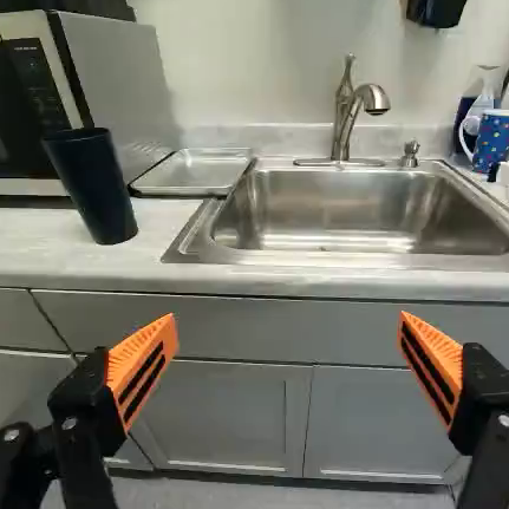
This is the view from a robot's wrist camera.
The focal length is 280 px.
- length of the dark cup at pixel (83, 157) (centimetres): 18.1
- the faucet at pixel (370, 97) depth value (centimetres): 56.2
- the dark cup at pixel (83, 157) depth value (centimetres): 39.1
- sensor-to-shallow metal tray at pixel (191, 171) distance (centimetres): 76.8
